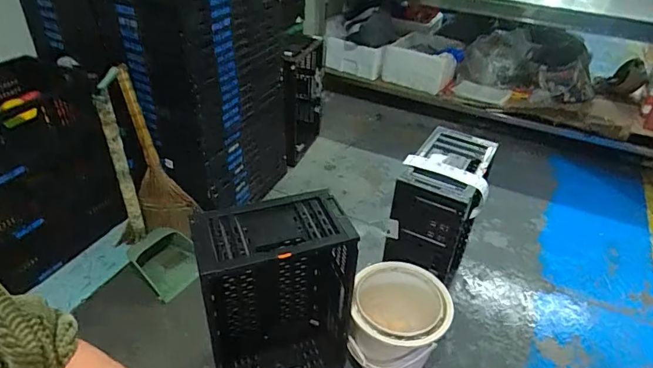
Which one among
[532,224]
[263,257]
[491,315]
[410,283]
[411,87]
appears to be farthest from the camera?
[411,87]

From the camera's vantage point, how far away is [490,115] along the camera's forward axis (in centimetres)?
259.8

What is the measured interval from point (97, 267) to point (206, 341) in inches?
21.30

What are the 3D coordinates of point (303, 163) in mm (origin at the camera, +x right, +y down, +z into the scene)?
(-123, -107, 2362)

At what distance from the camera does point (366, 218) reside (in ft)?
6.68

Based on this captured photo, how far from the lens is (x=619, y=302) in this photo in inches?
70.01

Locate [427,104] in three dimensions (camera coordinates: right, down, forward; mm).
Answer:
(623, -488, 2755)

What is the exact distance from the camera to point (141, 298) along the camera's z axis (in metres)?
1.69

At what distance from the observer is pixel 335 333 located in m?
1.60

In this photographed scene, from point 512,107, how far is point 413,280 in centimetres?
164.4

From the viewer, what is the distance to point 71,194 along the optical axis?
1663mm

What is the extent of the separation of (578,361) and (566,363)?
44 millimetres

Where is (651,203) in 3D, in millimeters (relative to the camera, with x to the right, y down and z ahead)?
(1692, 102, 2320)

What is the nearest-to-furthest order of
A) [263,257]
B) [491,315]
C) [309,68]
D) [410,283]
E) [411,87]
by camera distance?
[263,257], [410,283], [491,315], [309,68], [411,87]

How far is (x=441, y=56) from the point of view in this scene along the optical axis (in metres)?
2.78

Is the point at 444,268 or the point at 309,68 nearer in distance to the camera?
the point at 444,268

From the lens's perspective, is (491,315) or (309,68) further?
(309,68)

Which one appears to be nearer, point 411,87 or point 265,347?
point 265,347

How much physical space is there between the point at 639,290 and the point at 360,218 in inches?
46.69

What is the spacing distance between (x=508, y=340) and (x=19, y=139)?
182.8cm

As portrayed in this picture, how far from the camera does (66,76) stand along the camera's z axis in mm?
1665

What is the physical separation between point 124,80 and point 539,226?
1879 millimetres

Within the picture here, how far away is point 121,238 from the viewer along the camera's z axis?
1.76 meters
